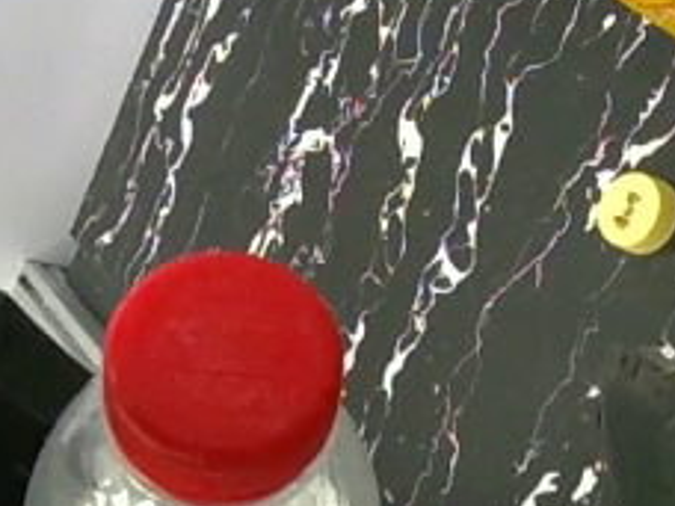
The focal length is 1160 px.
In the picture, is the yellow cap seen at x=640, y=208 further left or further right than the red cap seen at x=220, y=347? Answer: right
Would a robot that picked up the red cap seen at x=220, y=347 and carried it to the yellow cap seen at x=640, y=208 need to move it farther from the camera or closer to the camera? Answer: farther
Vertical direction only, in the image: which way is the red cap seen at x=220, y=347 from the yellow cap seen at x=640, y=208, up or down? Answer: down
Is a finger opening of 4 centimeters too small for the red cap seen at x=220, y=347? Return a boolean. Answer: False
Does the yellow cap seen at x=640, y=208 exceed the width that fits between gripper fingers opened to 5 centimeters? Return a boolean. Answer: False
